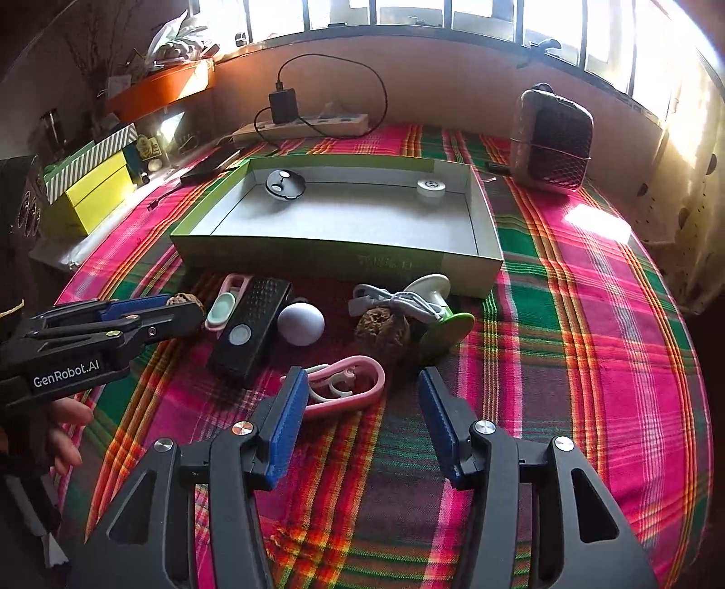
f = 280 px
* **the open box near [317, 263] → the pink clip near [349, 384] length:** 0.084 metres
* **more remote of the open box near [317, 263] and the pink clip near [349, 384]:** the open box
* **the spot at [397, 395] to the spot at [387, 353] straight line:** 0.024 metres
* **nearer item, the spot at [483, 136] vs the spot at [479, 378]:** the spot at [479, 378]
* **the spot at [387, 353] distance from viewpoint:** 0.136 metres
